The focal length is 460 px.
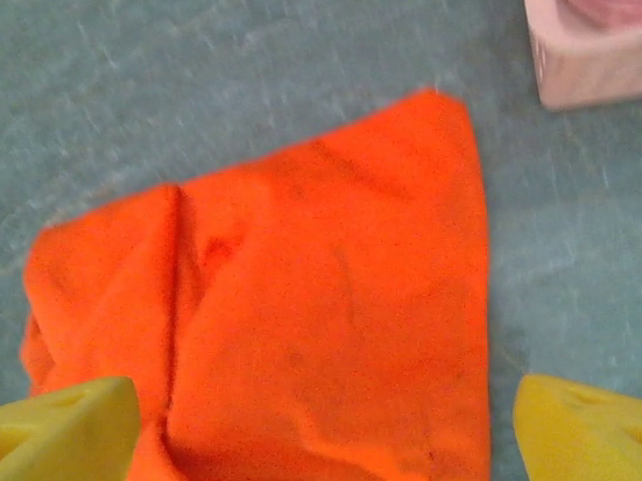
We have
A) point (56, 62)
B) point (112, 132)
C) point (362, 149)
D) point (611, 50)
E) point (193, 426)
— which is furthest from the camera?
point (56, 62)

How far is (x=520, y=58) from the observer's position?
0.850ft

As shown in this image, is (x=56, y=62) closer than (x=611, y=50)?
No

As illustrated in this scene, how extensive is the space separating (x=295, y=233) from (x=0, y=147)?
0.31 m

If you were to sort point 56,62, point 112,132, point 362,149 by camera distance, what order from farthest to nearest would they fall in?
point 56,62
point 112,132
point 362,149

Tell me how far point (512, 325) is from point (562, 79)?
0.416 feet

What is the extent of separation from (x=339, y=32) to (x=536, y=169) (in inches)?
6.08

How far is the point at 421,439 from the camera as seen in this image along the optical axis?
0.24 metres

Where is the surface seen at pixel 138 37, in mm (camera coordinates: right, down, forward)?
(-145, -160, 354)

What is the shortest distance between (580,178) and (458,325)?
103mm

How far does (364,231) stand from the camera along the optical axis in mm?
243

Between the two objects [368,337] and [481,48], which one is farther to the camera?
[481,48]

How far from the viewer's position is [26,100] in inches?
15.09

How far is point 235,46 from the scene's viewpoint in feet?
1.06

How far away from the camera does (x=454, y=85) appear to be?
0.27 m

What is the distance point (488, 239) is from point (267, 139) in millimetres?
155

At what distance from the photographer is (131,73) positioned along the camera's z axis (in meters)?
0.35

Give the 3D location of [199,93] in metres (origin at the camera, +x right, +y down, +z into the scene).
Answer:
(-0.088, -0.107, 0.327)

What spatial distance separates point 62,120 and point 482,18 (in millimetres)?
326

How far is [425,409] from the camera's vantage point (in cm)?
23.9

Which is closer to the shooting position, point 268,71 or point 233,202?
point 233,202

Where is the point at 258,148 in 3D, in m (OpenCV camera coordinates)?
(-0.042, -0.062, 0.306)

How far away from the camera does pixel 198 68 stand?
33.1 cm
